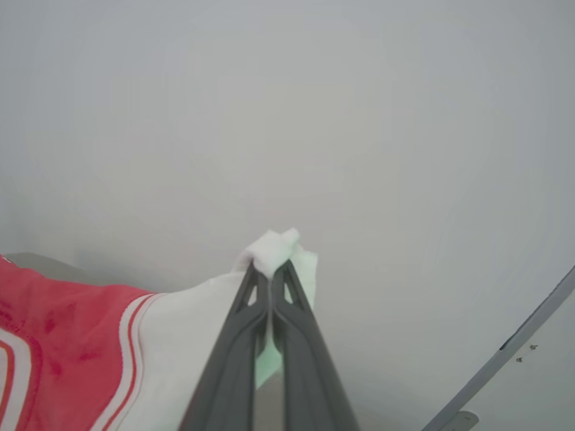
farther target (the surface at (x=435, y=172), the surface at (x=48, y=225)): surface at (x=48, y=225)
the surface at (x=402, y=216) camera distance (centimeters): 46.7
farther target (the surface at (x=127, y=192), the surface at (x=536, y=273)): surface at (x=127, y=192)
